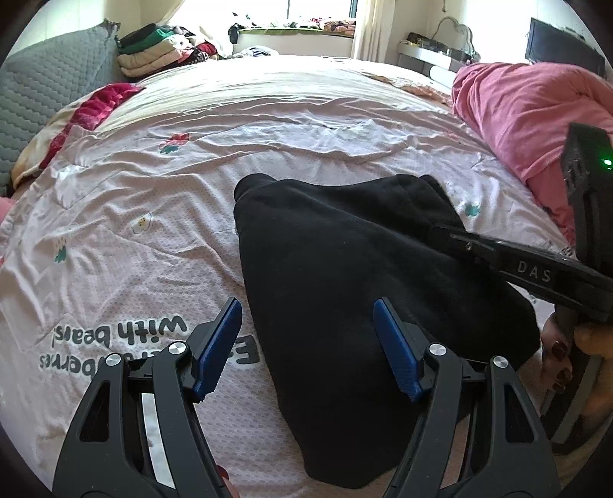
the spot at pixel (x=310, y=418) distance from lens ... 108 millimeters
the spot at pixel (x=440, y=331) depth ... 126 millimeters
real distance the spot at pixel (x=209, y=281) to the spot at pixel (x=440, y=331) ... 189 millimeters
